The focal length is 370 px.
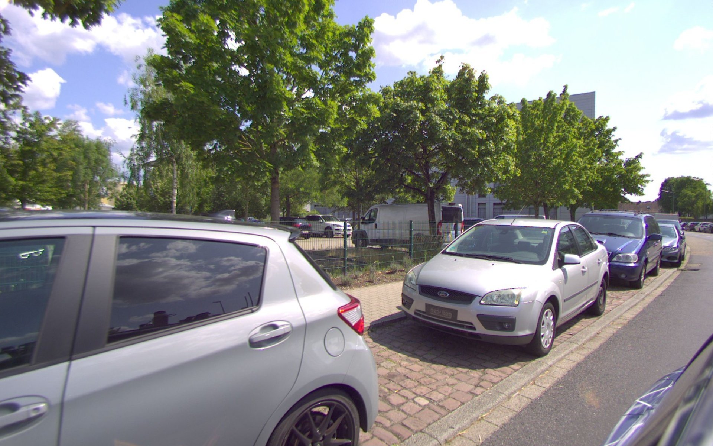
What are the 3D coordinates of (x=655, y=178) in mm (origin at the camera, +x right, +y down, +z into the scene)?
(23416, -2984, 28373)

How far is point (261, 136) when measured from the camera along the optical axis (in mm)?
6923

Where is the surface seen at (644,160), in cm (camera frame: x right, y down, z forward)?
(2295, -443, 2891)

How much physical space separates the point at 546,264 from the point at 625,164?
31.8 metres

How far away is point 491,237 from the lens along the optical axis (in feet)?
21.0

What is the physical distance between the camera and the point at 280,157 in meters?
7.06

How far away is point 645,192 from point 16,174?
1616 inches

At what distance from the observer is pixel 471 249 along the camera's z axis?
5.19 meters

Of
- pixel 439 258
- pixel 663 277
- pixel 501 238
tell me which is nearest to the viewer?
pixel 439 258

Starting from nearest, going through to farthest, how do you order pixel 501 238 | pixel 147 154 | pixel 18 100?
pixel 501 238
pixel 18 100
pixel 147 154

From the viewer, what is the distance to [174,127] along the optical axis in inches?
252

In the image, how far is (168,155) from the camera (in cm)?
2265

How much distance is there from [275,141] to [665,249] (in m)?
11.3

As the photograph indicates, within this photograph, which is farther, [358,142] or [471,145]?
[358,142]

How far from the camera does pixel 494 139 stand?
12737mm

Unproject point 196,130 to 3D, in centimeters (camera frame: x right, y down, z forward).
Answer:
(-275, -151, 652)

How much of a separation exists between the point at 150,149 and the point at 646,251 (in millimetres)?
23646

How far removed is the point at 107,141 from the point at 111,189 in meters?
5.45

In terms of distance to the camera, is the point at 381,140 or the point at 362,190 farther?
the point at 362,190

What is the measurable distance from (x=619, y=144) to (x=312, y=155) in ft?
102

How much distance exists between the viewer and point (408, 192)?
56.1ft

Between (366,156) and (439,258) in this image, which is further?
(366,156)

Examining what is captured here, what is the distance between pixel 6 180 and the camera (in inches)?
664
